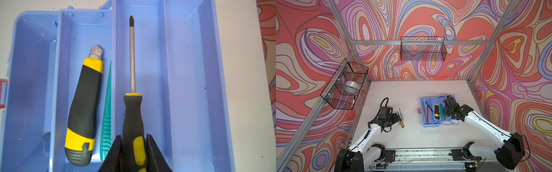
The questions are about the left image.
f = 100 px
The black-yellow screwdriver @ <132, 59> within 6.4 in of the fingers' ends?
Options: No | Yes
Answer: Yes
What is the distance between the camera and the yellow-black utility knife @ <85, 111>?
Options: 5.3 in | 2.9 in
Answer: 5.3 in
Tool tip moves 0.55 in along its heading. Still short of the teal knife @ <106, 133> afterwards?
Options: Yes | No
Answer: Yes
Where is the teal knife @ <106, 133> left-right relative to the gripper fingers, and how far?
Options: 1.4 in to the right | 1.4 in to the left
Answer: 1.4 in to the left
